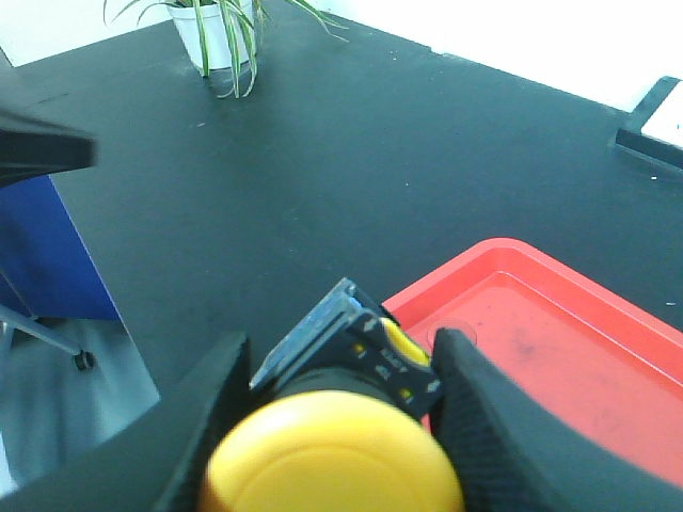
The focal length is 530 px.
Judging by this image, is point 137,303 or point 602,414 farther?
point 137,303

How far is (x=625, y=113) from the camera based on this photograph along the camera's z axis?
781 mm

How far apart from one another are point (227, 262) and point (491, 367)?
21.78 inches

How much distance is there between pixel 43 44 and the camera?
1.29 metres

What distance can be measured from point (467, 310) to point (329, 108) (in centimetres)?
50.7

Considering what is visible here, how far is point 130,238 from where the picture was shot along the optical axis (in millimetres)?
693

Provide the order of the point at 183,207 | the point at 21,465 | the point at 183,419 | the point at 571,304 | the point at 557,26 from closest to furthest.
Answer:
the point at 183,419, the point at 571,304, the point at 183,207, the point at 557,26, the point at 21,465

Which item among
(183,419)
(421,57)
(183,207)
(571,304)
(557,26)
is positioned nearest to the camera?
(183,419)

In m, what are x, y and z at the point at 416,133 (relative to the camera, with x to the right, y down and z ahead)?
(0.114, -0.165, 0.809)

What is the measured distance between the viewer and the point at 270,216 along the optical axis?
69.2cm

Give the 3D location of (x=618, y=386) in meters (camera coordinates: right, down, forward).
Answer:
(0.228, 0.119, 0.445)

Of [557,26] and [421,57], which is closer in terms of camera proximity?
[557,26]

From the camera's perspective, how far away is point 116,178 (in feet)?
2.67

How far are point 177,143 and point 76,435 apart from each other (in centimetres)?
96.2

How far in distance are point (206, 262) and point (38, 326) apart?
1.11 m

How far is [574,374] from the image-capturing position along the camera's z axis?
458mm

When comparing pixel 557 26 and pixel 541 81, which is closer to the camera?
pixel 557 26

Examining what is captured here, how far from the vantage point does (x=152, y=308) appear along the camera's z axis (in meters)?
0.59

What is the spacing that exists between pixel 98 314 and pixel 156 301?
1.15 metres

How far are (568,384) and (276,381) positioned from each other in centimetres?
40.2

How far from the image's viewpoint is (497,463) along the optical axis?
7.5 cm

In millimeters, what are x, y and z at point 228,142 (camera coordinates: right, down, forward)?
(-182, -161, 860)

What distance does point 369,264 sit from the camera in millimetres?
599
